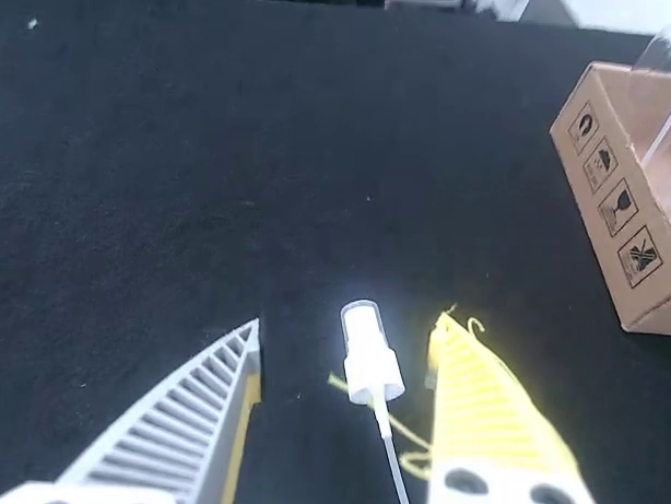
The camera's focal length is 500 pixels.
Which is further into the scene, the spot at (131, 399) or the spot at (107, 18)?
The spot at (107, 18).
i need the depth for the spot at (282, 272)
0.248 m.
Depth to the spot at (352, 212), please.
0.277 m.
Identify whichever of the spot at (350, 126) and the spot at (645, 465) lies farther from the camera.
The spot at (350, 126).
What's the camera depth reading for the spot at (39, 186)?
0.257 m.
